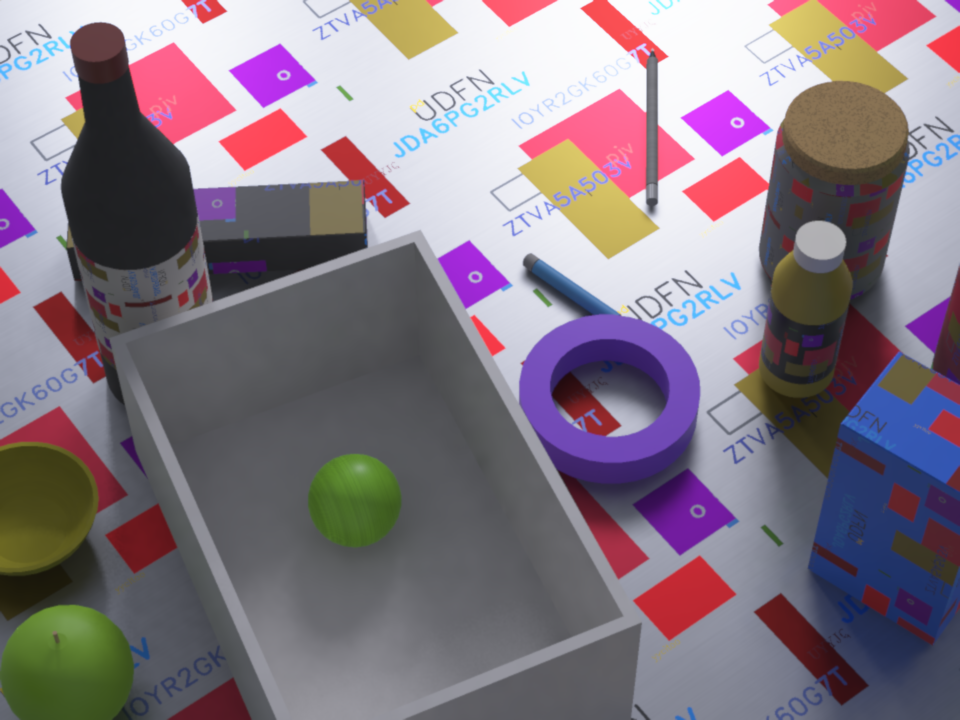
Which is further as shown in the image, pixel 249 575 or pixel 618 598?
pixel 249 575

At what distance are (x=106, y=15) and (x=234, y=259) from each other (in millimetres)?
268

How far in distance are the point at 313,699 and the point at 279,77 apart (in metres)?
0.50

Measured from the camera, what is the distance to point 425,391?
141.1cm

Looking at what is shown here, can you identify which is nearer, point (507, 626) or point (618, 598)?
point (618, 598)

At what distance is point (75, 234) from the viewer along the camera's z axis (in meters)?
1.28

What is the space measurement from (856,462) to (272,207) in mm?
450

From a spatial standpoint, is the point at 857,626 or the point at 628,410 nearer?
the point at 857,626

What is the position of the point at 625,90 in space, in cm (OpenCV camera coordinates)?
(10.4, -19.3, 156.9)

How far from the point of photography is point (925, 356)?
1.43 metres

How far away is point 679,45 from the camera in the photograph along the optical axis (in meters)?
1.59

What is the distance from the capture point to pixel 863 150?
1356 millimetres

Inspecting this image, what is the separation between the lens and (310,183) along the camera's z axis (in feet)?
4.83

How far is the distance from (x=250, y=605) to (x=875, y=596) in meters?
0.38

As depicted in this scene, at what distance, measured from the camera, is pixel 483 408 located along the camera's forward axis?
131.5 centimetres

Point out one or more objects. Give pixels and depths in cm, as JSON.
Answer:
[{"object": "bottle", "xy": [806, 313], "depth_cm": 133.9}, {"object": "pen", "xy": [567, 286], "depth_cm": 145.2}]

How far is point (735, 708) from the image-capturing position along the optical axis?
4.200 feet

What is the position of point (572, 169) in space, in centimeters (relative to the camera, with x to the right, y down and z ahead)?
(6.4, -13.3, 152.5)
